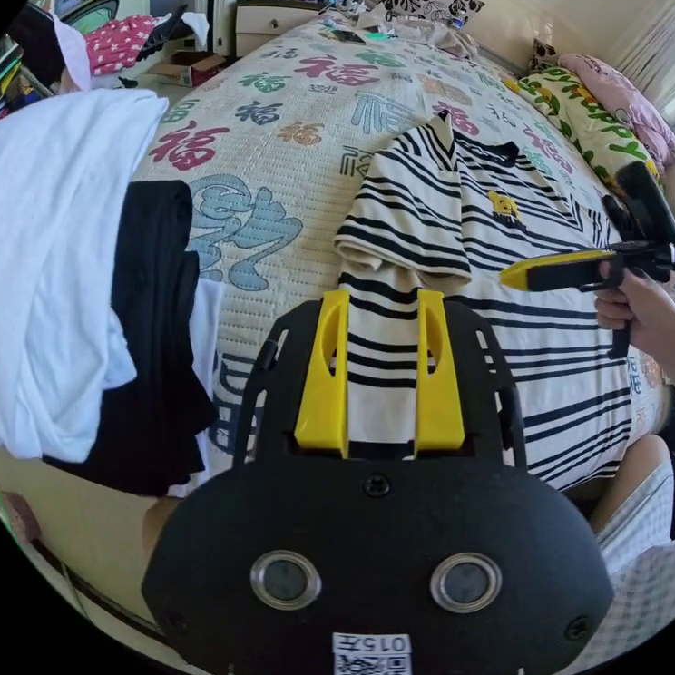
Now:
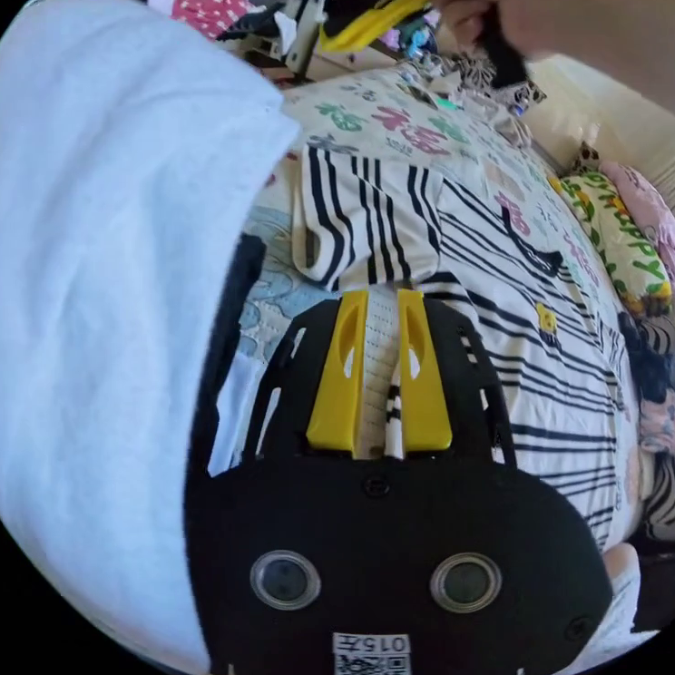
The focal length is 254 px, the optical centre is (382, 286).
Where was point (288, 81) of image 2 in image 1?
[221, 66]
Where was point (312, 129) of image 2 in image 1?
[239, 102]
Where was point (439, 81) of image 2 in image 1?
[365, 17]
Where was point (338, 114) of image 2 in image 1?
[261, 80]
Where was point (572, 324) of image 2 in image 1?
[537, 207]
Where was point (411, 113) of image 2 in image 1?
[336, 55]
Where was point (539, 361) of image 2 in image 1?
[496, 241]
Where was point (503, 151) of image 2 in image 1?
[447, 65]
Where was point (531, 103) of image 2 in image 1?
[469, 14]
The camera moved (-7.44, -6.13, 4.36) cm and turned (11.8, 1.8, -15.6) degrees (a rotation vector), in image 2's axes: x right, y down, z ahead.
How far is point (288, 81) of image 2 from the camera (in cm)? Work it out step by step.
Same point in image 1: (221, 66)
Lens distortion: too large to triangulate
Depth by eye ≈ 135.8 cm
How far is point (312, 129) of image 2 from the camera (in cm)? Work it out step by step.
Same point in image 1: (239, 102)
Lens distortion: too large to triangulate
Depth by eye ≈ 40.3 cm
